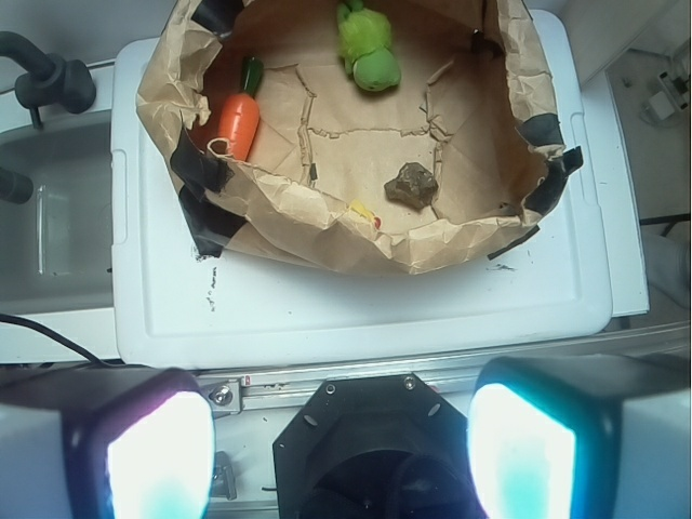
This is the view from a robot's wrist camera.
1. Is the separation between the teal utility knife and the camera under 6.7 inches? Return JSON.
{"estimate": null}
